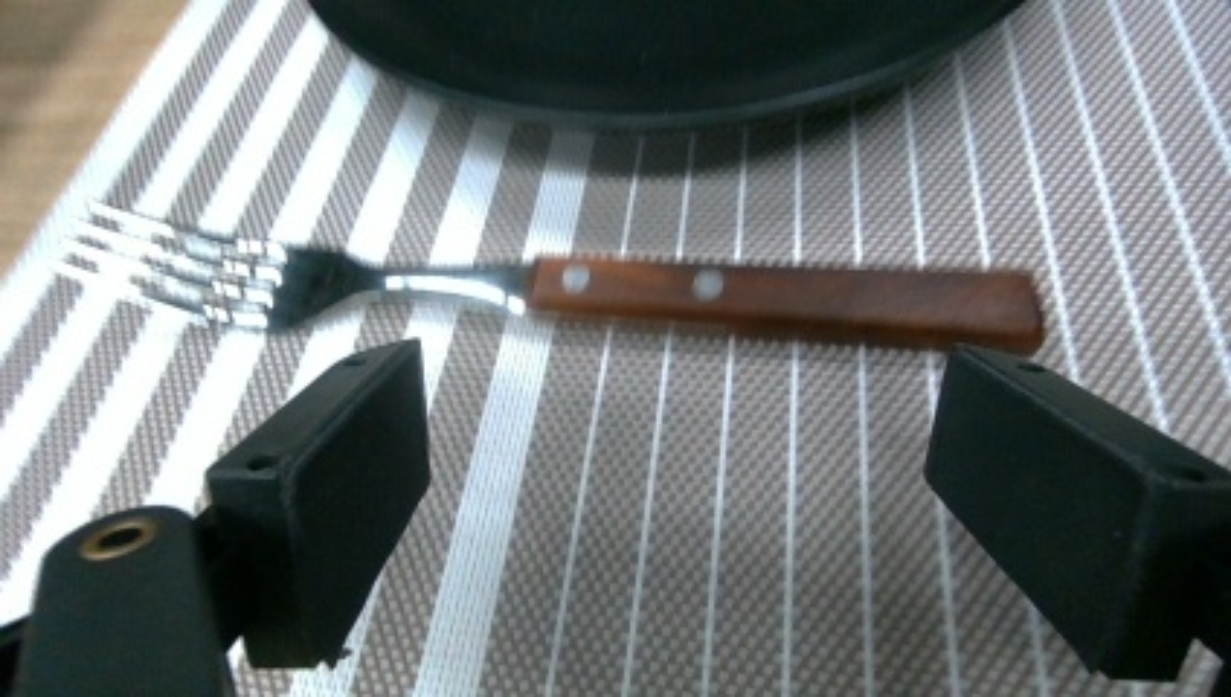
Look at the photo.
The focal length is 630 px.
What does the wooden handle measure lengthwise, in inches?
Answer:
~3.7 inches
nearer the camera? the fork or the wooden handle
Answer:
The wooden handle
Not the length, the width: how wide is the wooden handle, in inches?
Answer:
~0.5 inches
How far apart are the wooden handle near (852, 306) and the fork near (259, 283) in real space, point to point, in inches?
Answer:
~5.3 inches
